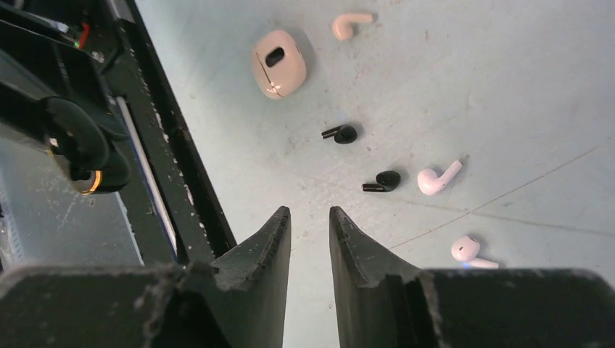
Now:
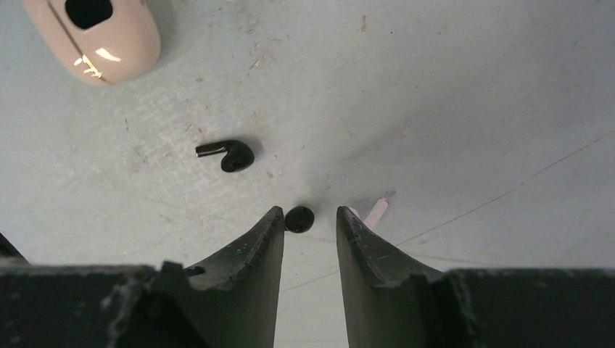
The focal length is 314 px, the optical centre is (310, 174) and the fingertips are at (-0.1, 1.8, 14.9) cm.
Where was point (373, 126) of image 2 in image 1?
[443, 103]
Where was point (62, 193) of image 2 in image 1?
[249, 172]
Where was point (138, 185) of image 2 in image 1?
[288, 163]
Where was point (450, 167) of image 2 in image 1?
[518, 129]
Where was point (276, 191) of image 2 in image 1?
[374, 161]
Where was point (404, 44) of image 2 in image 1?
[458, 42]
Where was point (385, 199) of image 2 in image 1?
[459, 161]
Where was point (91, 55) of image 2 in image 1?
[273, 82]
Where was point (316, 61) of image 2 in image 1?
[396, 66]
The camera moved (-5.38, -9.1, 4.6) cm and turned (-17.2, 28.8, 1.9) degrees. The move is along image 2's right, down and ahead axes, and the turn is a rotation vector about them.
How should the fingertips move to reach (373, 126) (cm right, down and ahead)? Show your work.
In image 1: (443, 103)
Lens distortion: small
Corrected for the turn = (443, 103) rotated by (17.2, -28.8, -1.9) degrees = (278, 0)
Parallax in y = 0 - 126 = -126 px
Pixels from centre = 0 - 174 = -174 px
Depth = (focal length * move down - pixels from centre * move ahead) / parallax = (314 * (-9.1) - (-174) * 4.6) / (-126) = (-2857.4 - (-800.4)) / (-126) = -2057 / (-126) = 16.3 cm
Right of the camera = (x - centre x) * depth / focal length = (373 - 310) * 16.3 / 314 = 3.3 cm
Down from the camera = (y - centre y) * depth / focal length = (126 - 174) * 16.3 / 314 = -2.5 cm
Offset = (right, down, depth) - fingertips = (3.3, -2.5, 16.3) - (-0.1, 1.8, 14.9) = (3.4, -4.3, 1.4) cm
Would closing now pinch that exact spot? no
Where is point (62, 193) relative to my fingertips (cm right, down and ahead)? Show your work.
In image 1: (249, 172)
Lens distortion: small
Corrected for the turn = (249, 172) rotated by (17.2, -28.8, -1.9) degrees = (35, 63)
Parallax in y = 63 - 193 = -130 px
Pixels from centre = 63 - 174 = -111 px
Depth = (focal length * move down - pixels from centre * move ahead) / parallax = (314 * (-9.1) - (-111) * 4.6) / (-130) = (-2857.4 - (-510.6)) / (-130) = -2346.8 / (-130) = 18.1 cm
Right of the camera ~ -14.5 cm
Down from the camera ~ 1.1 cm
Offset = (right, down, depth) - fingertips = (-14.5, 1.1, 18.1) - (-0.1, 1.8, 14.9) = (-14.4, -0.7, 3.2) cm
Would closing now pinch that exact spot? no
